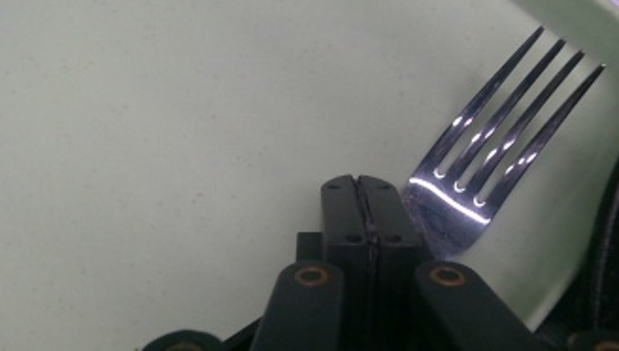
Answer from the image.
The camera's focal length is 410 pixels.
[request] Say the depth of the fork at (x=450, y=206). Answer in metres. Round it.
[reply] 0.10
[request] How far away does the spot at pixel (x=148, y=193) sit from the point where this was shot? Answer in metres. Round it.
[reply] 0.12
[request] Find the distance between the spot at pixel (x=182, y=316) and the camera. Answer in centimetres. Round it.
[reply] 11
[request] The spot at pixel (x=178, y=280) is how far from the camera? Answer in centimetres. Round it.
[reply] 11
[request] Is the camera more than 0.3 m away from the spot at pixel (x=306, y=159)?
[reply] No
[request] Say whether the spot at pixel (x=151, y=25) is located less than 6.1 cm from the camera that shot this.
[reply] No
